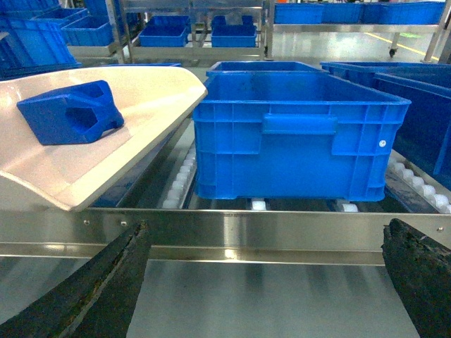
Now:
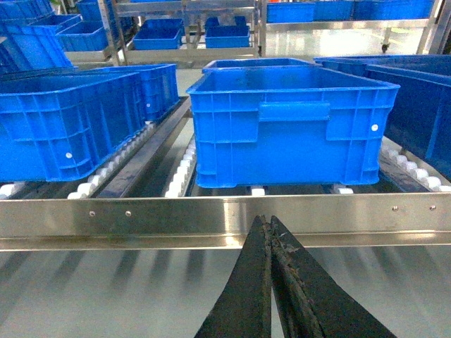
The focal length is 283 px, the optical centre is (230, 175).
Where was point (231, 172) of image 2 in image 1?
[232, 183]
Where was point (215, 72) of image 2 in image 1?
[219, 76]
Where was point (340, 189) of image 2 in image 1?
[344, 205]
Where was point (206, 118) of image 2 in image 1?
[208, 128]
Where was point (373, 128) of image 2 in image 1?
[381, 144]
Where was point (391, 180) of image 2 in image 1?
[397, 198]
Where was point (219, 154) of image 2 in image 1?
[220, 165]
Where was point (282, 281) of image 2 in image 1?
on the gripper
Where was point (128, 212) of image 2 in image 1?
[124, 222]
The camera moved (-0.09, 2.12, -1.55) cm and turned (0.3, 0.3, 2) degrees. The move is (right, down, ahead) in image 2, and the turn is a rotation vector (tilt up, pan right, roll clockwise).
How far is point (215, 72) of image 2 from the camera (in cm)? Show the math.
In image 1: (219, 76)
Lens distortion: small
Corrected for the turn = (219, 76) rotated by (-0.3, -0.3, -2) degrees = (214, 78)
Parallax in y = 78 - 72 = 6 px, too small to triangulate
Depth by eye: about 79.3 cm
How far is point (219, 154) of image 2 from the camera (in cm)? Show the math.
In image 1: (220, 165)
Lens distortion: small
Corrected for the turn = (220, 165) rotated by (-0.3, -0.3, -2) degrees = (218, 167)
Parallax in y = 167 - 154 = 13 px
Pixels from centre = 167 - 175 = -8 px
Depth = (focal length * move down - pixels from centre * move ahead) / parallax = (283 * 2.12 - (-8) * (-1.55)) / 13 = (599.96 - 12.4) / 13 = 587.56 / 13 = 45.2 cm
